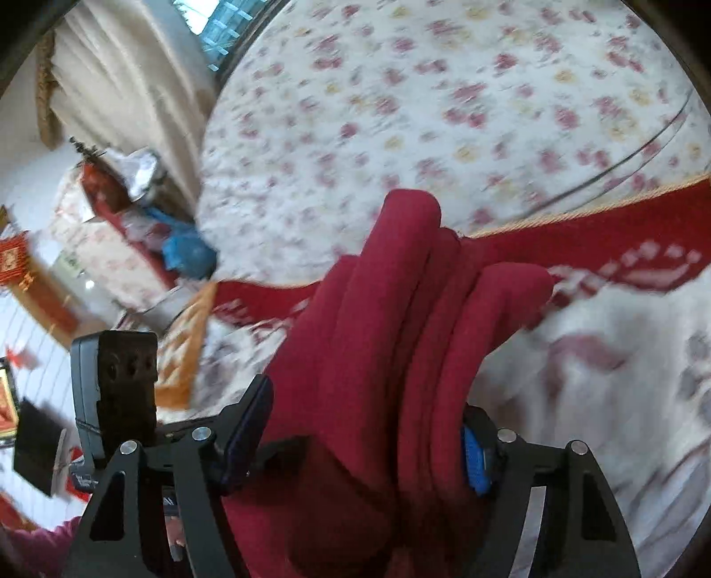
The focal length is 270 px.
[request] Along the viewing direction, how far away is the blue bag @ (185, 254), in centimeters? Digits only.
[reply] 98.2
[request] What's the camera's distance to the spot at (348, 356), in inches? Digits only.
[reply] 4.1
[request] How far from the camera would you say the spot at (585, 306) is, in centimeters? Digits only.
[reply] 15.9
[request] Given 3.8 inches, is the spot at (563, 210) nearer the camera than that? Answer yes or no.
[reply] No
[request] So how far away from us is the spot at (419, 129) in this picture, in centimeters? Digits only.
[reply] 29.7
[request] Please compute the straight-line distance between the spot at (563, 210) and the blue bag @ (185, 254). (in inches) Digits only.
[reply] 47.5
